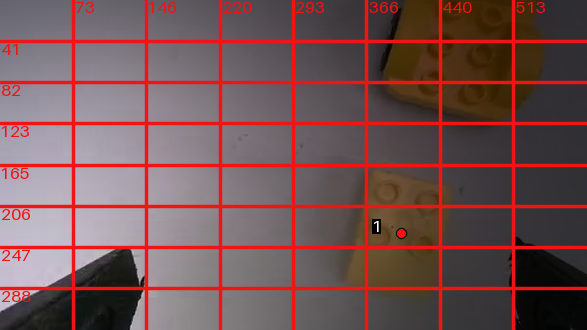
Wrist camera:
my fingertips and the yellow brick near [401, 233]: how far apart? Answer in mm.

~57 mm

